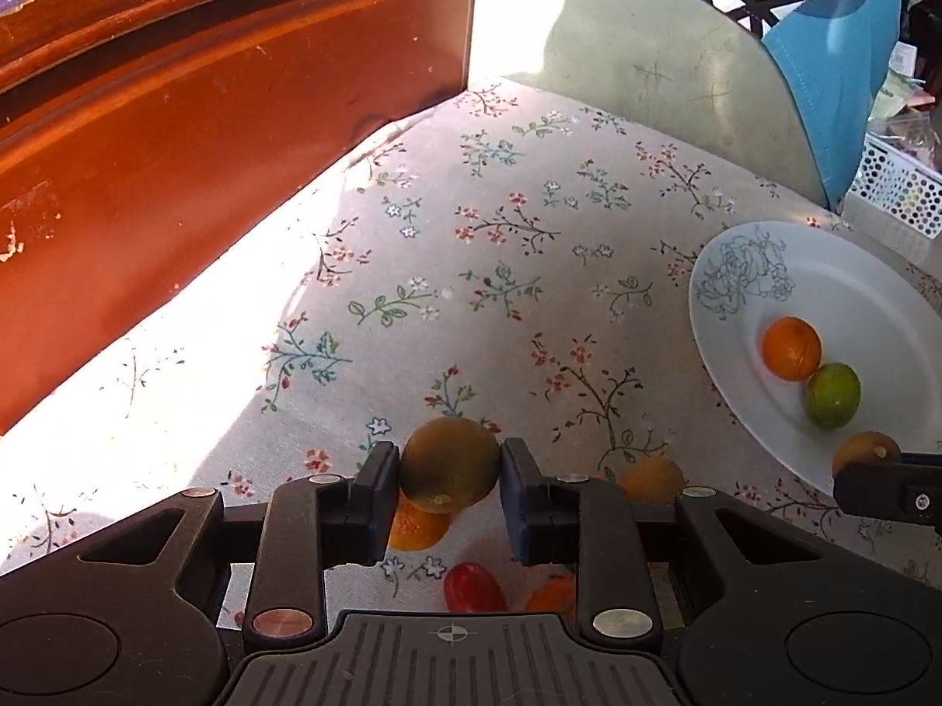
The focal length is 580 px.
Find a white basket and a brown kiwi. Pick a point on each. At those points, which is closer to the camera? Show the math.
White basket: pixel (891, 179), depth ≈ 98.8 cm
Brown kiwi: pixel (451, 459), depth ≈ 14.6 cm
Depths: 14.6 < 98.8
Answer: brown kiwi
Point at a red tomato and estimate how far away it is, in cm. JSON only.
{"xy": [472, 589], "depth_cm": 18.2}
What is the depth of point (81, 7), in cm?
16.1
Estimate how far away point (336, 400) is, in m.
0.249
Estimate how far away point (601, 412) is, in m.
0.252
